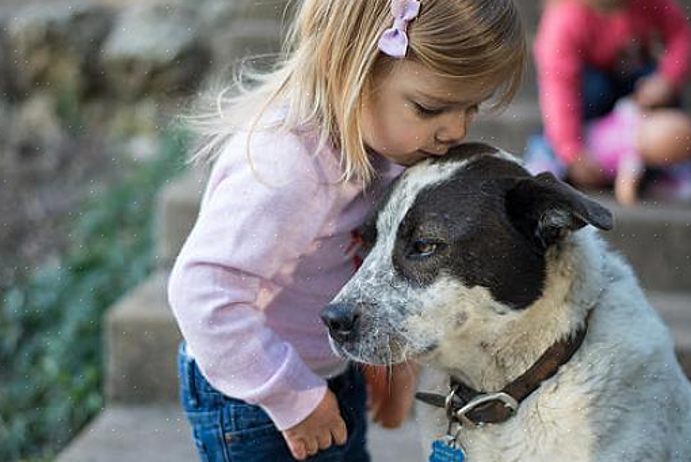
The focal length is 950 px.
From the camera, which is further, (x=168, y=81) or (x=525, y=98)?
(x=168, y=81)

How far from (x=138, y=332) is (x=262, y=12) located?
2.25m

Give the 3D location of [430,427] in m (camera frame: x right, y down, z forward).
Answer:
(0.18, 0.42, 2.03)

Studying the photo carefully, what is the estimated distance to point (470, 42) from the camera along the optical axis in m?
1.82

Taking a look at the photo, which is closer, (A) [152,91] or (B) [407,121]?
(B) [407,121]

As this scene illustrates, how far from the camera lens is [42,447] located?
3.31m

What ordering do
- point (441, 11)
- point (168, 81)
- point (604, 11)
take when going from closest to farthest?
point (441, 11) < point (604, 11) < point (168, 81)

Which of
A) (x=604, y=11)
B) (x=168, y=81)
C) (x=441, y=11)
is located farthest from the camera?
(x=168, y=81)

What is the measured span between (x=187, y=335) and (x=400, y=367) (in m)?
0.63

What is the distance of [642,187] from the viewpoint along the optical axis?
3.72 m

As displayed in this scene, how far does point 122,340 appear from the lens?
119 inches

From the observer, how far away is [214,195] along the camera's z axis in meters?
1.84

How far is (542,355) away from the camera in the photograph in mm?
1875

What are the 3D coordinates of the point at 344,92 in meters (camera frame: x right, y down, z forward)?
(0.00, -0.27, 1.83)

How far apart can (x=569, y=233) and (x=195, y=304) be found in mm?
749

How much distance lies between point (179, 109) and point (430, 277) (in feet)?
13.4

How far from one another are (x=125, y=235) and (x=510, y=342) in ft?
9.73

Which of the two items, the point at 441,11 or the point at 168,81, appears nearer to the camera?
the point at 441,11

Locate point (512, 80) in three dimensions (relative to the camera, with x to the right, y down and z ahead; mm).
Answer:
(356, -320, 2013)

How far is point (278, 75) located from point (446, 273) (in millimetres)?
551

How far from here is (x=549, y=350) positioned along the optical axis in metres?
1.87

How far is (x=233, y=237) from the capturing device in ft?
5.81

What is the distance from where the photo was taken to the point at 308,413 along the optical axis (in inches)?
72.0
